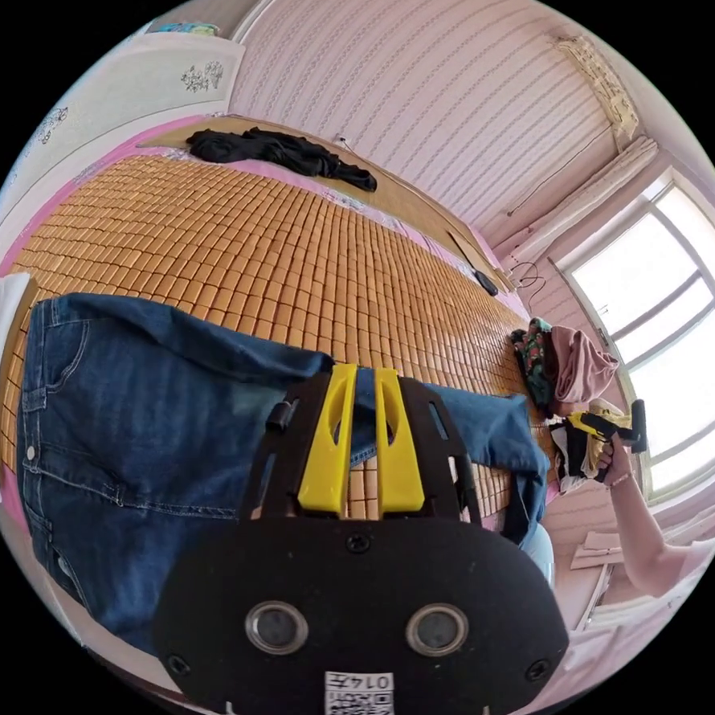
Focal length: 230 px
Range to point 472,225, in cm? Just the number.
185.8

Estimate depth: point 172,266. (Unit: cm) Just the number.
31.5

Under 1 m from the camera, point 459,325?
Yes.

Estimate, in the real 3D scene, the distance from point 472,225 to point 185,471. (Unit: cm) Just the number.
257.3

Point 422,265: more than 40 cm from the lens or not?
Yes.

